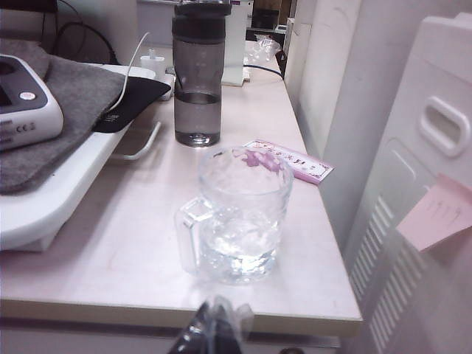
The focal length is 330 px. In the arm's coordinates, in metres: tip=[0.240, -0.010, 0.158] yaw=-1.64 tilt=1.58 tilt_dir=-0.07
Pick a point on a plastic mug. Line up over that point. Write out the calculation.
Plastic mug: pixel (237, 214)
Spot straight below the gripper: below the picture
Offset right in the picture: about 0.004 m
Offset up in the picture: about 0.143 m
Picture right, in the arm's axes = (cos(yaw), sin(yaw)) = (cos(-1.64), sin(-1.64)) = (-0.069, -0.998)
Picture up, in the arm's axes = (-sin(yaw), cos(yaw)) = (0.998, -0.069)
Move = offset right * picture right + offset up * picture up = 0.004 * (-0.069, -0.998) + 0.143 * (0.998, -0.069) = (0.142, -0.014) m
Goal = tip + move = (0.240, -0.010) + (0.142, -0.014) = (0.382, -0.024) m
Length of the move = sqrt(0.142^2 + (-0.014)^2) = 0.143 m
Lined up before moving (within 0.02 m)? 0.143 >= 0.02, so no
